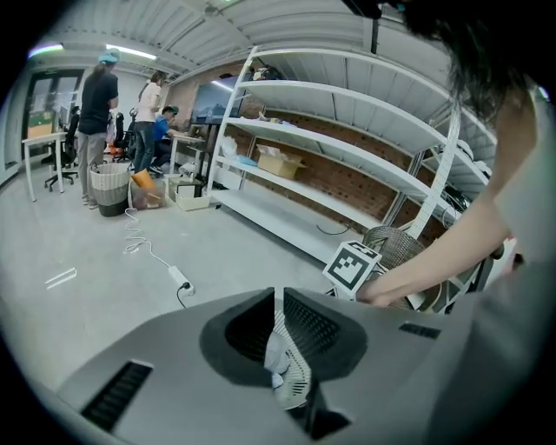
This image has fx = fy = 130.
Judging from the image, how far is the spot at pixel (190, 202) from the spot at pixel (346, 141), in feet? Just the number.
6.3

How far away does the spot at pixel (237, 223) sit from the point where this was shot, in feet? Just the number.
4.7

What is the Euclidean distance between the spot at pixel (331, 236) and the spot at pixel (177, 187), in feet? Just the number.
6.1

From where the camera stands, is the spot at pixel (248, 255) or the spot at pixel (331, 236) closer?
spot at pixel (248, 255)

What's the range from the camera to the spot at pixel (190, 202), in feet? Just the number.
4.3

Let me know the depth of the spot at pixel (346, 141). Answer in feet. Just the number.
4.1

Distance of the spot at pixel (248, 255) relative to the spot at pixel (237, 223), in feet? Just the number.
1.6

